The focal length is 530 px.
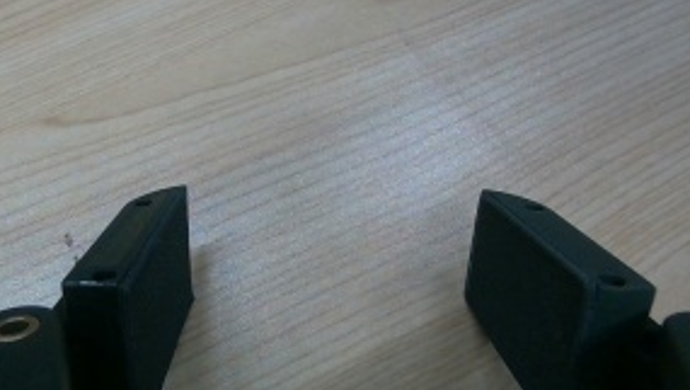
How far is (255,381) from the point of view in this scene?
0.097 meters

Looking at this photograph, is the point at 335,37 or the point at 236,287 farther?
the point at 335,37

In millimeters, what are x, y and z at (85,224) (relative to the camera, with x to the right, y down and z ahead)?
(-56, 6, 107)

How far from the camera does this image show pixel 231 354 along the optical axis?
0.099 meters

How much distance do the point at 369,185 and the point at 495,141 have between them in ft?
0.107

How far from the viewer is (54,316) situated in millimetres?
63

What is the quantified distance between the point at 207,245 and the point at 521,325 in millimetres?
62

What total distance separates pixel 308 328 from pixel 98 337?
0.156ft

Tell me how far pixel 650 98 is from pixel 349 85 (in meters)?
0.074

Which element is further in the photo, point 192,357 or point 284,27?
point 284,27

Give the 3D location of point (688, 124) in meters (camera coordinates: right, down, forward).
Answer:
(0.082, -0.017, 0.137)

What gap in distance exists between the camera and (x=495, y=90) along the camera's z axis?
0.443 feet

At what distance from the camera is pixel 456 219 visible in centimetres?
11.8

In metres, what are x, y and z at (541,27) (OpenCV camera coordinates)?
(0.051, -0.044, 0.146)

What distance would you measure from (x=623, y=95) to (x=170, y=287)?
0.390 feet

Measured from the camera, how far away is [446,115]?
0.130m

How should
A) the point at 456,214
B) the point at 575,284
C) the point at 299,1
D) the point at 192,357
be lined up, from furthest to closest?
the point at 299,1 → the point at 456,214 → the point at 192,357 → the point at 575,284

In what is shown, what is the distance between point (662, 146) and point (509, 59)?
41mm

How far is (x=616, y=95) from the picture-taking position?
138 millimetres

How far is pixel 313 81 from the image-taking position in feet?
0.428

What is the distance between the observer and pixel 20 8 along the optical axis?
0.428 feet

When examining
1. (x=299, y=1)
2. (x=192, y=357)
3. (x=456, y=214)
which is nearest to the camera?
(x=192, y=357)

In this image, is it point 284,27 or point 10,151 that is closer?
point 10,151
